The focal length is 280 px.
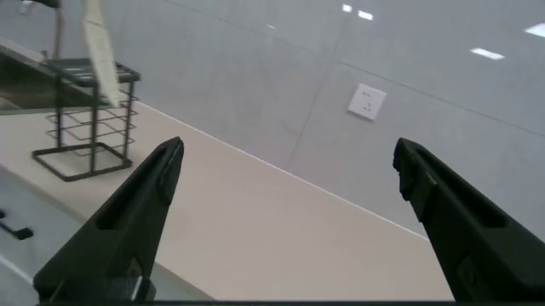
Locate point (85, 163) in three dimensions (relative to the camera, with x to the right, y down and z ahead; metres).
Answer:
(-0.383, 0.022, 0.573)

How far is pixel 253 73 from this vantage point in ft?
3.22

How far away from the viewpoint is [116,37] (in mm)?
1143

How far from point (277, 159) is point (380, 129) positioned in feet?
1.20

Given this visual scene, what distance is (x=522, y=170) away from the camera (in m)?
0.78

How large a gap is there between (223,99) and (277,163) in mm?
313

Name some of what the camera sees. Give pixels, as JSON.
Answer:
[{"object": "blade", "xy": [100, 42]}]

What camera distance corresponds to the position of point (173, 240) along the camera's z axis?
0.47 m

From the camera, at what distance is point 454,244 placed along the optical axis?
3.30 inches

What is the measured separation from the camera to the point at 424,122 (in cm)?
83.4

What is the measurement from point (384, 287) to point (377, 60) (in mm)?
622

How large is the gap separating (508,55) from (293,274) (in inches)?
30.44

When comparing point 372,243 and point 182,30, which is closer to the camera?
point 372,243

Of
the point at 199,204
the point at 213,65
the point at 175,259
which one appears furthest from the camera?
the point at 213,65

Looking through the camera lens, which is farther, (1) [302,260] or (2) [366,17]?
(2) [366,17]

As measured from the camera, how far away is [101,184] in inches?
21.14

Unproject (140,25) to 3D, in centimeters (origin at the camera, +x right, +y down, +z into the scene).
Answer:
(-51.9, -50.6, 109.8)

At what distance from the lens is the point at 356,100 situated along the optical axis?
88.7 cm
